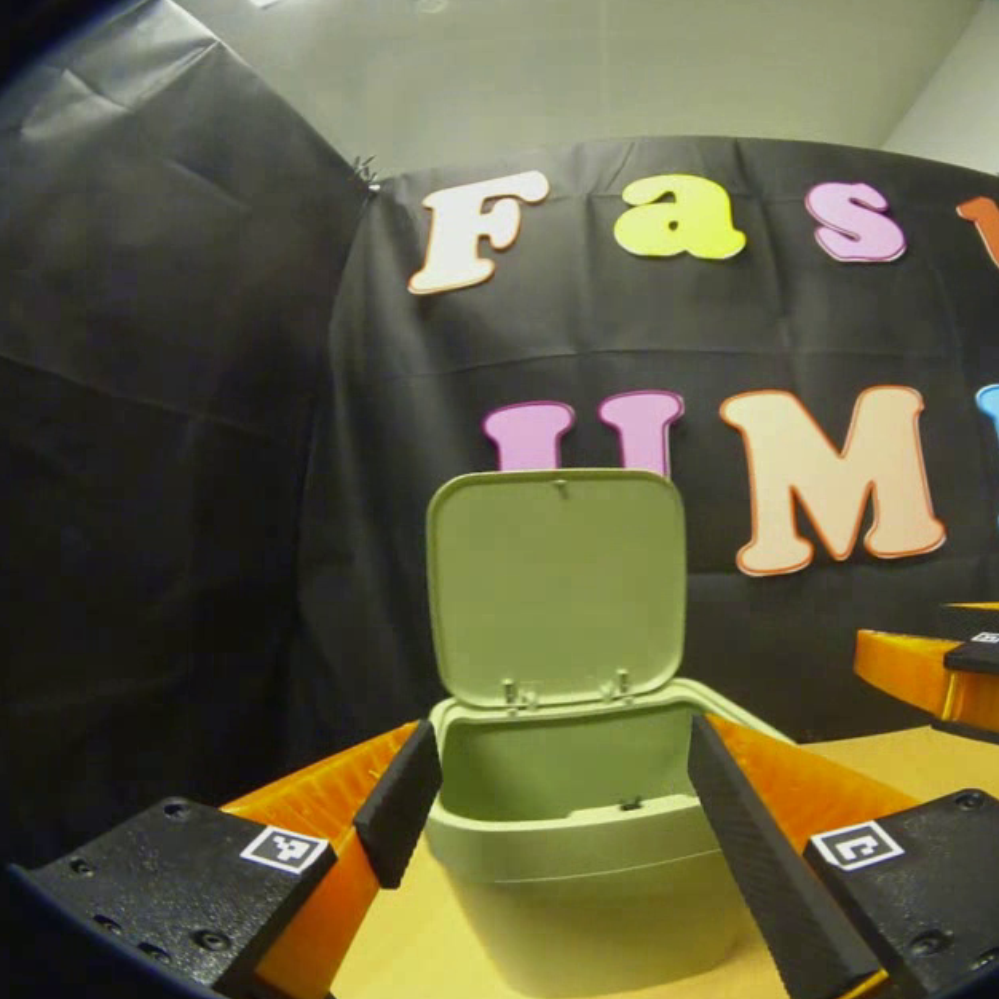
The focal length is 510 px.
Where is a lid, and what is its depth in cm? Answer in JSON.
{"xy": [552, 540], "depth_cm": 36.6}
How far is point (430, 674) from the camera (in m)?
0.808
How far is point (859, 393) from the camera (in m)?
0.692
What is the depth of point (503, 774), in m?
0.364
